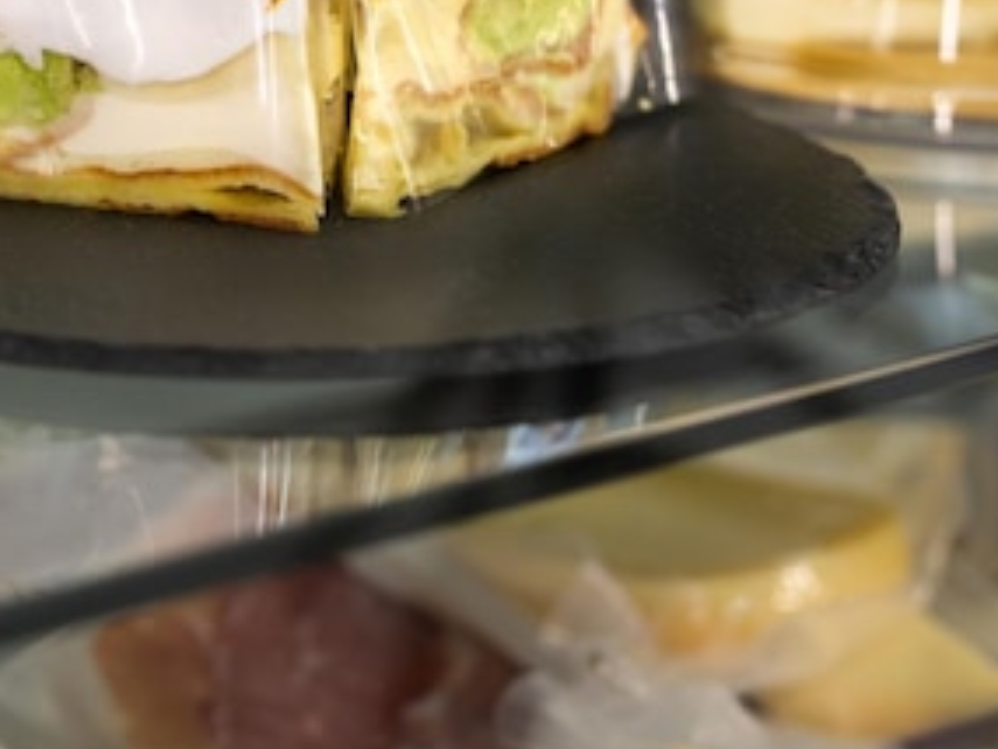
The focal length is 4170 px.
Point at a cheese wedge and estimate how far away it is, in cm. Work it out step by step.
Position in the image: (698, 554)
Edge pixels: (442, 544), (915, 558)
Size in the image = sqrt((915 - 442)**2 + (558 - 544)**2) = 473 px
Real size ~ 9.5 cm
Distance = focal length * real size / size in the image = 4170 * 9.5 / 473 = 83.8 cm
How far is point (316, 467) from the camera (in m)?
0.71
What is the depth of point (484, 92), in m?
0.86
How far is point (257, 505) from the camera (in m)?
0.69
